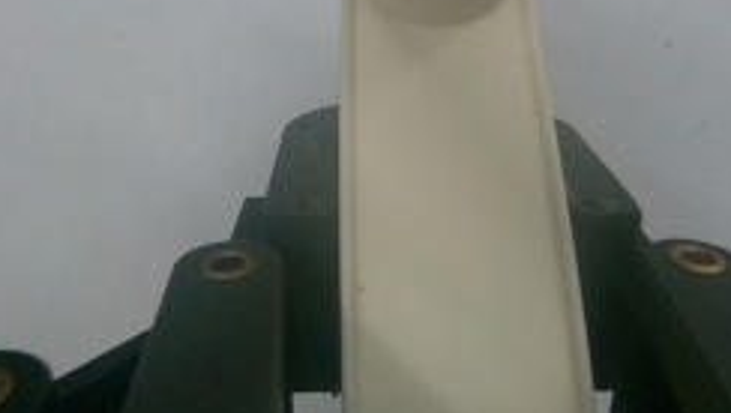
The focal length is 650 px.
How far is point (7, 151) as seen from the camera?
0.692 feet

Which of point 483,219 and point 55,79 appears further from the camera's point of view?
point 55,79

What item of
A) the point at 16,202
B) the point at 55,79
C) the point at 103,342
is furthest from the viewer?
the point at 55,79

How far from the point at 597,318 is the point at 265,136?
0.458 ft

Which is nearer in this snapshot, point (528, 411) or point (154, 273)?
point (528, 411)

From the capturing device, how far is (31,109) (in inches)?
8.59

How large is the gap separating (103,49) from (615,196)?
0.650 feet

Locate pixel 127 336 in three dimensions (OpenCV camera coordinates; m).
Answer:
(-0.063, 0.035, 0.177)

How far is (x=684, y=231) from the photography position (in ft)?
0.563

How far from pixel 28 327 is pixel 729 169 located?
198 mm

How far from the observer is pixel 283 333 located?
0.067 m

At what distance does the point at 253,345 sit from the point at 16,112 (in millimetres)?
194

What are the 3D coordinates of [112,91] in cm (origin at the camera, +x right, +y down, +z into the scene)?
(-8.5, -3.9, 21.8)

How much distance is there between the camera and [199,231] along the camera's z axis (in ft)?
0.621

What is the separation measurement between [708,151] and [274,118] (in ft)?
0.421

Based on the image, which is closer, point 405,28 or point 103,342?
point 405,28

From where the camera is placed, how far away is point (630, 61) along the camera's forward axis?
0.199 m

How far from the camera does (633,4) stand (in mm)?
209

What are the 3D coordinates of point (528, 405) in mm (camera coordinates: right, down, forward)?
(17, 21, 69)

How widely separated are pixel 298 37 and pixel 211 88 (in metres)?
0.034

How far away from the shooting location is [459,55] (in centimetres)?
8.6

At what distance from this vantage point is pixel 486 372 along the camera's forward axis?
0.070 metres

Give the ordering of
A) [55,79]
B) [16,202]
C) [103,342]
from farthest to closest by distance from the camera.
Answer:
[55,79]
[16,202]
[103,342]
